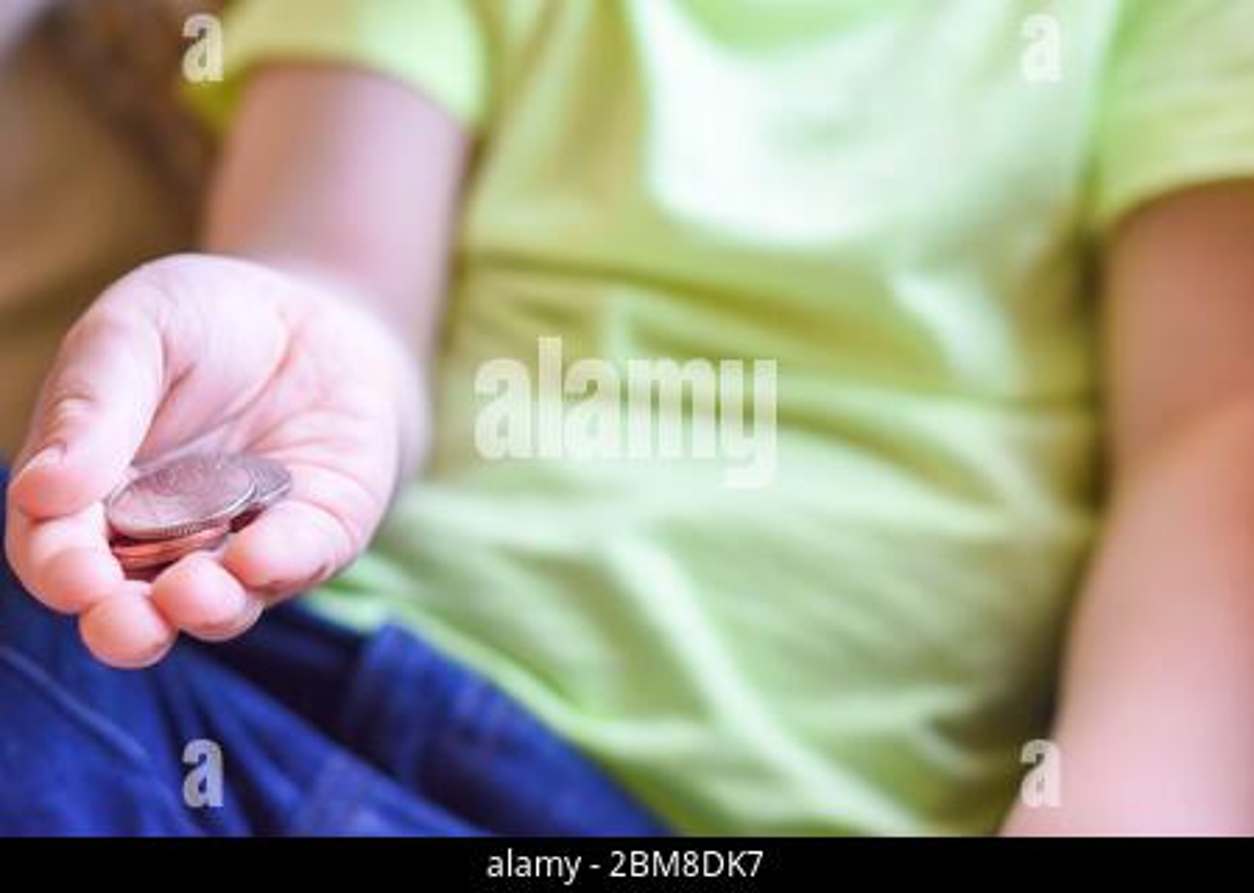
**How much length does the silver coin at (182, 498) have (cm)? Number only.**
2.4

